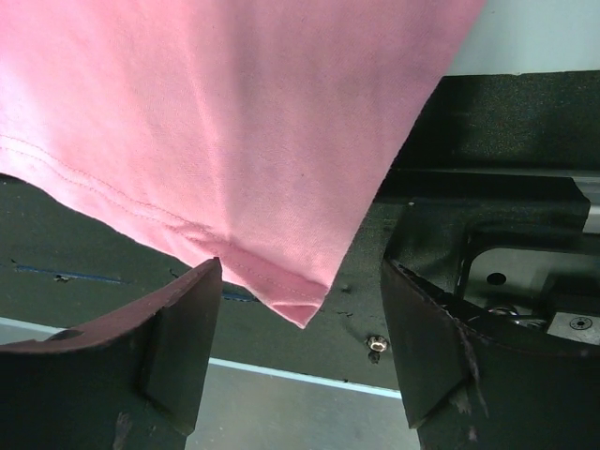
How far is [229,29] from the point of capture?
111mm

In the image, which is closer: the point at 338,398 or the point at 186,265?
the point at 186,265

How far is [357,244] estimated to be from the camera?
146mm

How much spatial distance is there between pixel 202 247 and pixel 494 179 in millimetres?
122

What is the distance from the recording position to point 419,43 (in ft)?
0.331

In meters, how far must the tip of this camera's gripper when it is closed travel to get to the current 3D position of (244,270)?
0.029

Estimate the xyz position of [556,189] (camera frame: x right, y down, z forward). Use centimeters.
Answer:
(8.3, -1.2, 11.9)

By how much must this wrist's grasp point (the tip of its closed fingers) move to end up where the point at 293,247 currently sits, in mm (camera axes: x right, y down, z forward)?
(-3, -8, 4)

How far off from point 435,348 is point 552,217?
65 mm

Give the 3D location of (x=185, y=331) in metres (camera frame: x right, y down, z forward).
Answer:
(-0.036, 0.031, 0.109)

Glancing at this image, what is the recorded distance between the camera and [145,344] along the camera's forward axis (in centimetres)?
8.2

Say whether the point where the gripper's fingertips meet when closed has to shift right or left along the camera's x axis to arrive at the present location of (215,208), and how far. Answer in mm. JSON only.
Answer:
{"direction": "left", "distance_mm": 36}

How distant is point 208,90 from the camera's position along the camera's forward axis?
0.125 meters

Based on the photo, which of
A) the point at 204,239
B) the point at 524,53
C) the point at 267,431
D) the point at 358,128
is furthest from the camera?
the point at 267,431

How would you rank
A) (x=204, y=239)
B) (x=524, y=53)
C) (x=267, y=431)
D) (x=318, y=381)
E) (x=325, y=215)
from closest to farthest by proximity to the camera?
(x=524, y=53)
(x=325, y=215)
(x=204, y=239)
(x=318, y=381)
(x=267, y=431)

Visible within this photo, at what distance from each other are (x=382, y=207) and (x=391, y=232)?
11mm

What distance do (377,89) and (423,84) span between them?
0.044 feet

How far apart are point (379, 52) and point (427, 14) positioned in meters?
0.015

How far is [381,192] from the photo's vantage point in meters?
0.133

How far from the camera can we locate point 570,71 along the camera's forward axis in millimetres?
101

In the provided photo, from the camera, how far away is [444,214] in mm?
129

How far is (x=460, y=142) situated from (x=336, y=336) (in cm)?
10.8

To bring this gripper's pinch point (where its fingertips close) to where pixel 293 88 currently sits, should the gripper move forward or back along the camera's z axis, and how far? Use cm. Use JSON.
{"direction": "back", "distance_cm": 3.2}

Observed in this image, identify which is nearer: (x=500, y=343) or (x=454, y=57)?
(x=500, y=343)

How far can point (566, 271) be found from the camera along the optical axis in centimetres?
12.8

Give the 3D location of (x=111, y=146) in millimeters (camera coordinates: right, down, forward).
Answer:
(-80, -33, 150)

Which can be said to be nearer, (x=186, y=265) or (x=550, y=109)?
(x=550, y=109)
